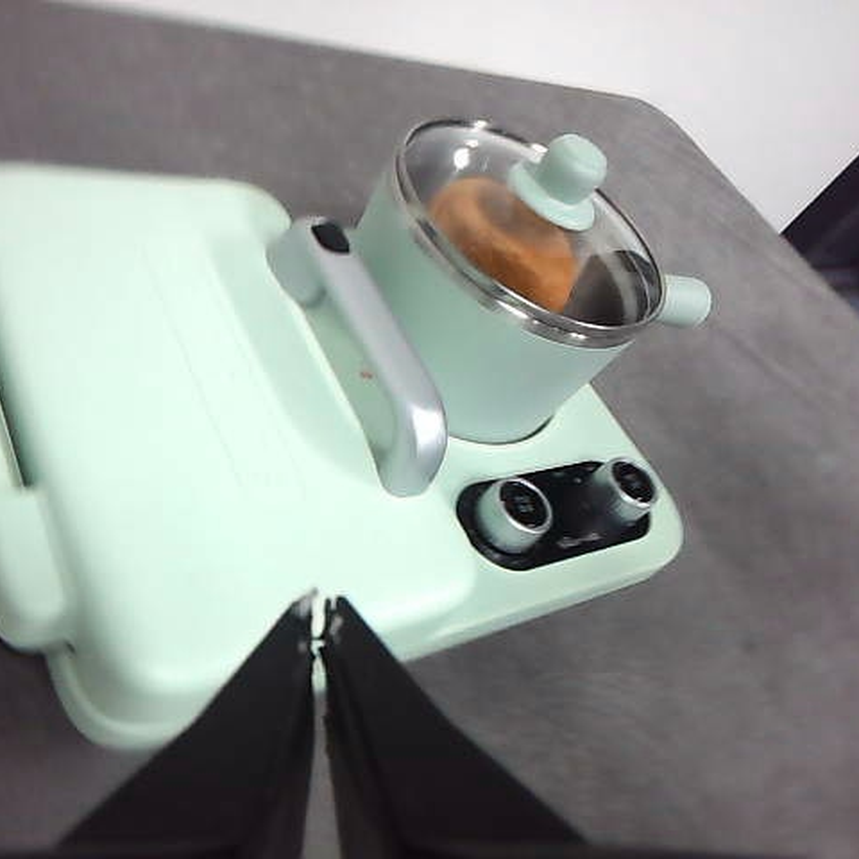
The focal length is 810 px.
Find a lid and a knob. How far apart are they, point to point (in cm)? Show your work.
Lid: at (510, 210), depth: about 42.8 cm
Knob: at (514, 510), depth: about 39.0 cm
Offset across the image: about 15.5 cm
Depth offset = 42.8 - 39.0 = 3.8 cm
Straight-line distance = sqrt(offset across the image^2 + depth offset^2) = sqrt(15.5^2 + 3.8^2) = 16.0 cm
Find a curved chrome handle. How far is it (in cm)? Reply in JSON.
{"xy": [383, 376], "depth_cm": 34.0}
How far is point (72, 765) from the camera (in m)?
0.319
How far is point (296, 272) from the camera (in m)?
0.390
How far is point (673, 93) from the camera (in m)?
1.059
